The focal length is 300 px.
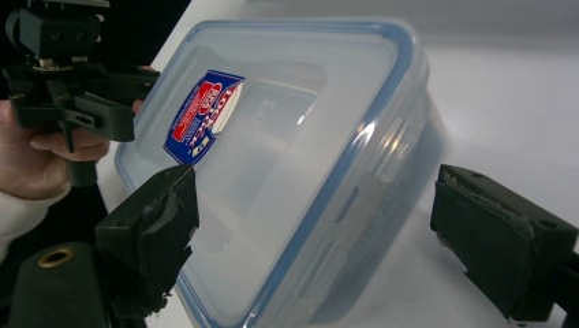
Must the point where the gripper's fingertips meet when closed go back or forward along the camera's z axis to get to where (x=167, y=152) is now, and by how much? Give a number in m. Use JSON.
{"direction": "forward", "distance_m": 0.049}

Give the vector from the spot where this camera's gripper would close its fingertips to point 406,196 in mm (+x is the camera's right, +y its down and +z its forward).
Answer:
(49, 9, 33)

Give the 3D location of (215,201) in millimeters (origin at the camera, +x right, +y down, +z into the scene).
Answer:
(-29, 15, 119)

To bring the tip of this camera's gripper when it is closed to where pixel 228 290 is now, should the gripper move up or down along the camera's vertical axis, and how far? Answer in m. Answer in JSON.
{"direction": "down", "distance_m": 0.035}

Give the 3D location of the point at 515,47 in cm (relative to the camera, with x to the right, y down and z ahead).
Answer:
(10.6, -5.4, 13.7)

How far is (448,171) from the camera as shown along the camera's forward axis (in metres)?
0.088

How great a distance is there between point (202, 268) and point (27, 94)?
0.183 meters

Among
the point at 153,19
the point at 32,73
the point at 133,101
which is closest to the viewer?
the point at 32,73

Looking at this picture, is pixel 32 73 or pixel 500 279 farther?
pixel 32 73

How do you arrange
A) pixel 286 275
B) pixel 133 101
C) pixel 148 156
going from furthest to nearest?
1. pixel 133 101
2. pixel 148 156
3. pixel 286 275

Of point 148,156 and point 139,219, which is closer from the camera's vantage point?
point 139,219

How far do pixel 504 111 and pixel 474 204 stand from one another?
81 mm

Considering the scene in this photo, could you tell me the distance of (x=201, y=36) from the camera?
0.195 meters

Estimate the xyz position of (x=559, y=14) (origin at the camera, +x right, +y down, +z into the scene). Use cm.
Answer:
(11.9, -6.6, 13.1)

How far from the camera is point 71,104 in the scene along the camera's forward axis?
0.632 ft

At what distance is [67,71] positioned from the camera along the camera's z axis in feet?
0.768

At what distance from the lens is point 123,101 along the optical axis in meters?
0.262

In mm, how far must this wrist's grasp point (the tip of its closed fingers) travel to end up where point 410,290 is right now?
67

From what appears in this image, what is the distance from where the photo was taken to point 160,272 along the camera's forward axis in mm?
64

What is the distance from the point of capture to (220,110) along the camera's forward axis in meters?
0.142

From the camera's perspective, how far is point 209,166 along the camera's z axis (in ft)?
0.425

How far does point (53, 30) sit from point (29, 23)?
0.014 meters

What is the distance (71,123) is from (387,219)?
214 mm

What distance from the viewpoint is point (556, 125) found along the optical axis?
117 mm

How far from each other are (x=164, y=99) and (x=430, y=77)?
0.534 feet

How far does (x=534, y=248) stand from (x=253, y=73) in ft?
0.386
